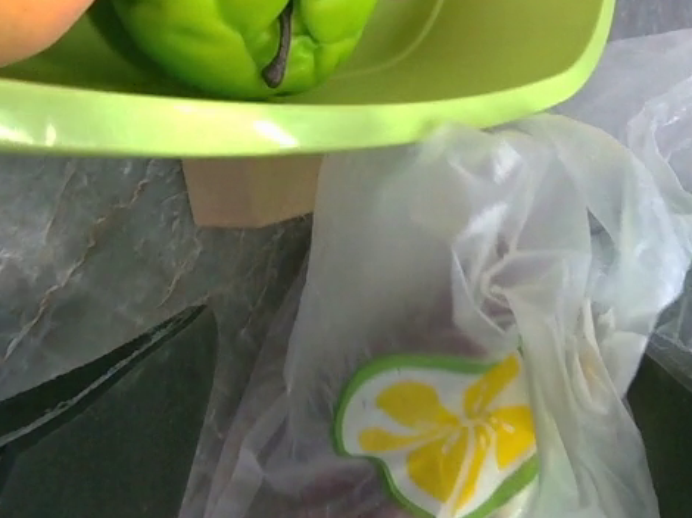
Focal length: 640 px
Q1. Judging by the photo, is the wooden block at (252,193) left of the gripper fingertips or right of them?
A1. Left.

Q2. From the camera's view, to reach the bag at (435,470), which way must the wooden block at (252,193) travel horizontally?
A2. Right.

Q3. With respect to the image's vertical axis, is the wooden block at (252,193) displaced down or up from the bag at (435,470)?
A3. Up.

